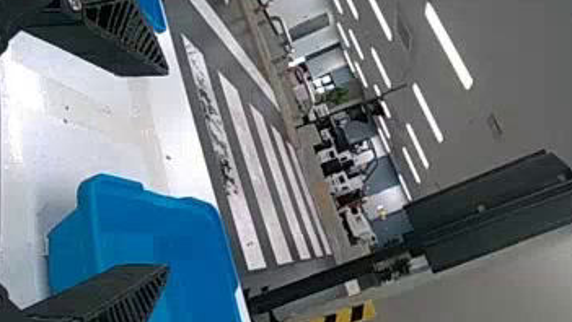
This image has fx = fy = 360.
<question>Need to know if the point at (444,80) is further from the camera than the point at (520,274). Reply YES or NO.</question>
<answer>YES.</answer>
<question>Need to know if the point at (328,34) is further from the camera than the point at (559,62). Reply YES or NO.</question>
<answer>YES.</answer>
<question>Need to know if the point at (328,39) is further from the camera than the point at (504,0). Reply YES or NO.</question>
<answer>YES.</answer>
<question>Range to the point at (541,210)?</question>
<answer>1.50 m.</answer>
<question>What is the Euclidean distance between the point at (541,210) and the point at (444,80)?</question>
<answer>4.15 m.</answer>
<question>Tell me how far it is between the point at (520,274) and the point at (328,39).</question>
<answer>6.03 m.</answer>
